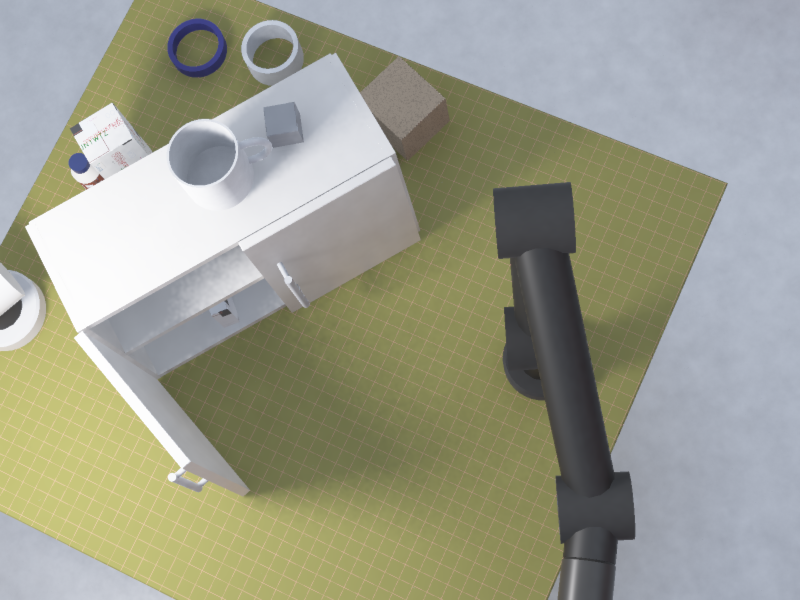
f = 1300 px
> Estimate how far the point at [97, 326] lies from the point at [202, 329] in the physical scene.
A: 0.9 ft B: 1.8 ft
A
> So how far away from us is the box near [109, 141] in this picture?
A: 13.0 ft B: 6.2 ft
B
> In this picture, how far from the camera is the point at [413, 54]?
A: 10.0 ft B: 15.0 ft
A
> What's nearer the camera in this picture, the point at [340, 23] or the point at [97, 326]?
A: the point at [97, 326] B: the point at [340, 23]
A
